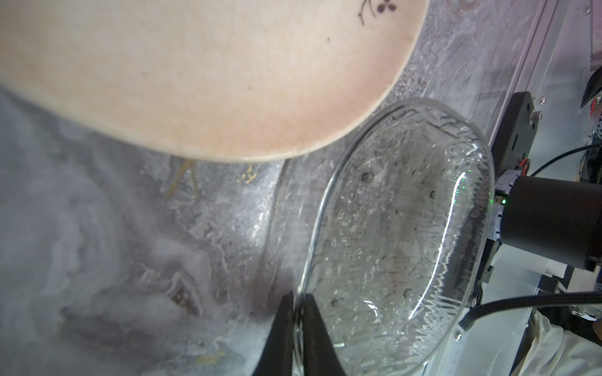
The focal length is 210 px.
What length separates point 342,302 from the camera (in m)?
0.119

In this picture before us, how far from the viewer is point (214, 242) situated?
7.6 centimetres

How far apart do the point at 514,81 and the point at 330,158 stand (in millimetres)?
224

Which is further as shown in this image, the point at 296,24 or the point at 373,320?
the point at 373,320

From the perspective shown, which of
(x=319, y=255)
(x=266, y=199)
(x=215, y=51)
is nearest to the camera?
(x=215, y=51)

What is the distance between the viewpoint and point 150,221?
0.213 ft

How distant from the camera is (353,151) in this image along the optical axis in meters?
0.104

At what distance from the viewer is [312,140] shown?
69 millimetres

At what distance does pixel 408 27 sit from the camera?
8.4 centimetres

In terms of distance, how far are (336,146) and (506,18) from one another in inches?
7.46

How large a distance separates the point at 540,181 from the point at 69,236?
29.5 centimetres

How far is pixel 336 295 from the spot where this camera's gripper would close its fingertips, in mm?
31

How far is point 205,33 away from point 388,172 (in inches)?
4.14

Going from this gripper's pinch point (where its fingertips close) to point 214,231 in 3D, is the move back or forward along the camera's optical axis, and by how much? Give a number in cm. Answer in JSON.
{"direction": "back", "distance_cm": 1.8}

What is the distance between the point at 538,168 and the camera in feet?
0.955

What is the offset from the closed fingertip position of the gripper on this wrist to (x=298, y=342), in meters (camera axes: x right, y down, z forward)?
(0.001, 0.016, 0.001)

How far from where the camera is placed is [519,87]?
0.673ft

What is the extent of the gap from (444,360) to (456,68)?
0.273m

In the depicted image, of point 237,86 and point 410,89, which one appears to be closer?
point 237,86

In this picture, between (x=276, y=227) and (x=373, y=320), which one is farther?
(x=373, y=320)

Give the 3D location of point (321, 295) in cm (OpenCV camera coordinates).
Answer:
(1.2, 5.4, 10.9)

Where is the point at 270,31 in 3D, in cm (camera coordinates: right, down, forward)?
(-0.9, -4.7, 7.0)

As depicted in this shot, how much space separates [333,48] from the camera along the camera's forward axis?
0.081 metres

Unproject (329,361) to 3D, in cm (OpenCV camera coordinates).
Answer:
(0.9, 4.7, 5.9)

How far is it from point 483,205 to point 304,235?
7.20 inches

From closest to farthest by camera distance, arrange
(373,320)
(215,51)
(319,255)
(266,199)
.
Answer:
1. (215,51)
2. (266,199)
3. (319,255)
4. (373,320)

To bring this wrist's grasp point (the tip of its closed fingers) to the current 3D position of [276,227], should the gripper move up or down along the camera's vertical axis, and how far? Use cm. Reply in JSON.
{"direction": "up", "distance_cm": 3.4}
